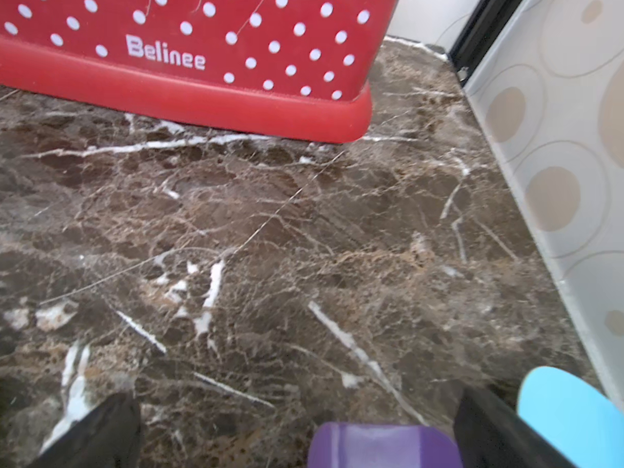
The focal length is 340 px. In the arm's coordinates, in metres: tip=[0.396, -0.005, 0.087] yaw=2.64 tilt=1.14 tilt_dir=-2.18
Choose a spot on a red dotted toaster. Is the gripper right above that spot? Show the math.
Red dotted toaster: at (206, 15)
Going straight down, the gripper lands at: (262, 443)
Offset right in the picture ≈ -0.054 m
Offset up in the picture ≈ 0.170 m
Picture right, in the arm's axes = (cos(yaw), sin(yaw)) = (cos(2.64), sin(2.64)) = (-0.877, 0.481)
Picture up, in the arm's axes = (-sin(yaw), cos(yaw)) = (-0.481, -0.877)
Move = offset right · picture right + offset up · picture up = -0.054 · (-0.877, 0.481) + 0.170 · (-0.481, -0.877) = (-0.034, -0.175) m
Target = tip + move = (0.396, -0.005) + (-0.034, -0.175) = (0.362, -0.180) m
Length of the move = √((-0.034)² + (-0.175)²) = 0.178 m
Lined up (within 0.02 m)? 0.178 ≥ 0.02, so no
